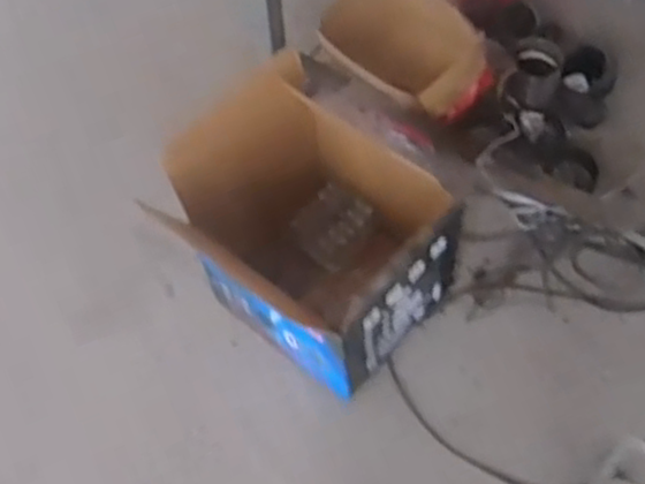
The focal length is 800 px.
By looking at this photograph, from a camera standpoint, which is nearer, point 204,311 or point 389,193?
point 389,193

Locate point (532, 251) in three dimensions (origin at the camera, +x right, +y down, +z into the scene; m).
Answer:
(0.458, 0.021, 1.728)

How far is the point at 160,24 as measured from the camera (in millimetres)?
2828

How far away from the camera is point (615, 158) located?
1.824 m

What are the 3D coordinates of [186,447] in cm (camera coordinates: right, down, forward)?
(-26.2, 39.6, 155.2)

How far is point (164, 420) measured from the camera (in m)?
1.587

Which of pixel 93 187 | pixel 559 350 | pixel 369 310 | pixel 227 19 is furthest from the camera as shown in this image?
pixel 227 19

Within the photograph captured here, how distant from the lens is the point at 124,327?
5.582 ft

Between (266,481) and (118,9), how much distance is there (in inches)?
75.00

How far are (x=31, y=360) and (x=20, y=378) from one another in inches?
1.81

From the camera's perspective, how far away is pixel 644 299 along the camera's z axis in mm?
1622

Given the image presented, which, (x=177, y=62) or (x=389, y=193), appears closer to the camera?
(x=389, y=193)

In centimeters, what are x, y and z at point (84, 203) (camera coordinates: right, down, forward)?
(-56.6, -9.2, 192.8)

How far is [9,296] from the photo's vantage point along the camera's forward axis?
5.910ft

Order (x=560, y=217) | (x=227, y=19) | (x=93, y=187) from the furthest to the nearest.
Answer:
(x=227, y=19) → (x=93, y=187) → (x=560, y=217)

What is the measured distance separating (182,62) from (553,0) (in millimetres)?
1339

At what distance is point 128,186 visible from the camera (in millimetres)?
1877

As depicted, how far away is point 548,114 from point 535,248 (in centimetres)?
32.6

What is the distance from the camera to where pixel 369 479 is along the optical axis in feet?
4.810

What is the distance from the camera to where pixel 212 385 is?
1.605 m

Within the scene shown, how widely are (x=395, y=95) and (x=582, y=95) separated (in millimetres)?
458

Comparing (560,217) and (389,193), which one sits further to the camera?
(560,217)

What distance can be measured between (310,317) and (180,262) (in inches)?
21.00
